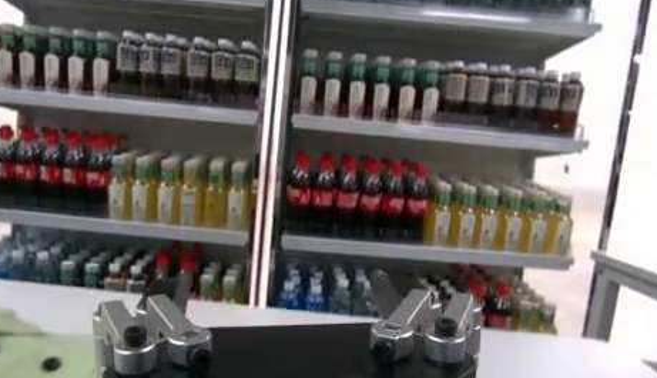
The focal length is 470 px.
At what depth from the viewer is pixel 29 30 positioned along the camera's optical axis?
138.8 centimetres

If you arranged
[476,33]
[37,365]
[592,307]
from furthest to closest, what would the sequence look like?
1. [476,33]
2. [592,307]
3. [37,365]

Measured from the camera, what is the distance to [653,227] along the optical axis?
2.130 meters

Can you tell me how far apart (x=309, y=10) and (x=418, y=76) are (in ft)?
1.243

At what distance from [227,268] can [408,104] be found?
0.798 m

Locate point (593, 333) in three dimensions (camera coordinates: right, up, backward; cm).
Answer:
(71.7, -39.3, -131.9)

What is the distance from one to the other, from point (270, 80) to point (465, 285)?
34.70 inches

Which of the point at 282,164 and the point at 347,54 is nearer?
the point at 282,164

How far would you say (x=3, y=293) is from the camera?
1.719 ft

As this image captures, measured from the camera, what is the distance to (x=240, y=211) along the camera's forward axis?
1.421 meters

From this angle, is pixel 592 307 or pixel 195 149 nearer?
pixel 592 307

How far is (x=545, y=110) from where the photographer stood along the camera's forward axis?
4.928 ft

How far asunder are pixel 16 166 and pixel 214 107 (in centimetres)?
63.0

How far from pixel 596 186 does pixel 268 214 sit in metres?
1.053

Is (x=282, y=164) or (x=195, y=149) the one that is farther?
(x=195, y=149)

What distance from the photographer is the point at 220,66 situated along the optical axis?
1429 mm

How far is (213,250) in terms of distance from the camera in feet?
5.313

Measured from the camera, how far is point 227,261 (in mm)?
1606

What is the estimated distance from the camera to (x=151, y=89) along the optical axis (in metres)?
1.423

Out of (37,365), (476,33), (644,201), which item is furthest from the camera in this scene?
(644,201)

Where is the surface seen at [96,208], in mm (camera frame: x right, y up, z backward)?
(-719, -61, -1404)

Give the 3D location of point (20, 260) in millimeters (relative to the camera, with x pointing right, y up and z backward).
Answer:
(-950, -218, -1370)

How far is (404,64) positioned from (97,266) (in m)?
1.134
